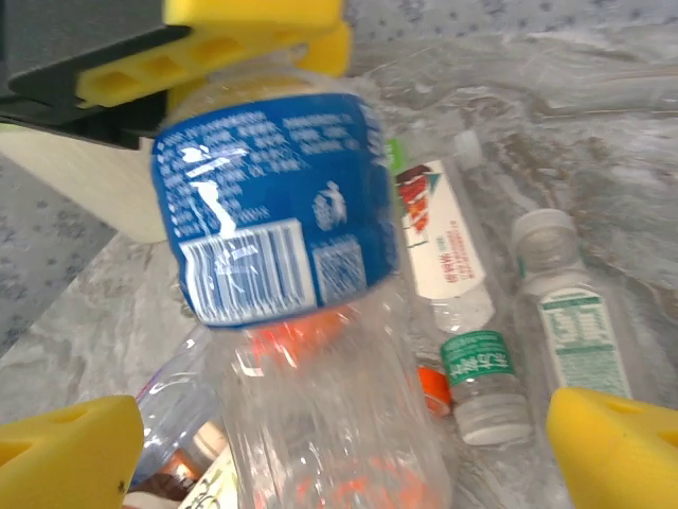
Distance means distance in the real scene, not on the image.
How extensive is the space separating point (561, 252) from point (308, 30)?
9.12 inches

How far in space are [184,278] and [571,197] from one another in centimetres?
32.6

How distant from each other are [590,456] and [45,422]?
0.104m

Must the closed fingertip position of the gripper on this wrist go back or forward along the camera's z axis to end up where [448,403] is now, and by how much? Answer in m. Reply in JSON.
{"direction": "forward", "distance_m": 0.161}

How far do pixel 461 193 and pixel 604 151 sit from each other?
14.5 cm

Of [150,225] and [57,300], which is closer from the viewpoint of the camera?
[150,225]

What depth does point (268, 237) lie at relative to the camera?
87mm

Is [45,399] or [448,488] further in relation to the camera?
[45,399]

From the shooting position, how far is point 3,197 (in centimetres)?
54.5

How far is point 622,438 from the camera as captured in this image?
0.229ft

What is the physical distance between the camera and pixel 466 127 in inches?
16.79

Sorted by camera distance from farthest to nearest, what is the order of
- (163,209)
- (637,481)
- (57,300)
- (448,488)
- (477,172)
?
(57,300)
(477,172)
(448,488)
(163,209)
(637,481)

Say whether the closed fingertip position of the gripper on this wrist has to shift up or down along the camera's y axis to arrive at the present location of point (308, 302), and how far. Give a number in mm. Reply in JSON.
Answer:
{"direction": "up", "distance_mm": 25}

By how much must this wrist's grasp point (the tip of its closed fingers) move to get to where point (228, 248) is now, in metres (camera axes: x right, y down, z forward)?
(-0.025, -0.037, -0.005)

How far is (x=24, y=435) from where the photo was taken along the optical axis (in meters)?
0.072

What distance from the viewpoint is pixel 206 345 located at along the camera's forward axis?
1.312 feet

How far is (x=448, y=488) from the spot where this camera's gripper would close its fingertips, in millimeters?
191

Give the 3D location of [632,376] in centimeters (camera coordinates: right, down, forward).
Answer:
(13.9, 5.8, 19.5)

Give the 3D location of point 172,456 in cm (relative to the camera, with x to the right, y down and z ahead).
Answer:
(-12.5, 15.0, 30.6)

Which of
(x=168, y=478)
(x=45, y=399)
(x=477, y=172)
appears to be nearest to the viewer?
(x=168, y=478)

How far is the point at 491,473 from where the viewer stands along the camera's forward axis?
24.5cm

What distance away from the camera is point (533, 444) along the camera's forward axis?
9.61 inches

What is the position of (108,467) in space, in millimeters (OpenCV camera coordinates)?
(-47, 43, 83)

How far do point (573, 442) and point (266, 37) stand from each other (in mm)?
107

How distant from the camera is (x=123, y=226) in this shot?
46.9 centimetres

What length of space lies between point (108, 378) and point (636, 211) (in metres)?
0.505

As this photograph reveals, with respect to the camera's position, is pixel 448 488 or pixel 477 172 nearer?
pixel 448 488
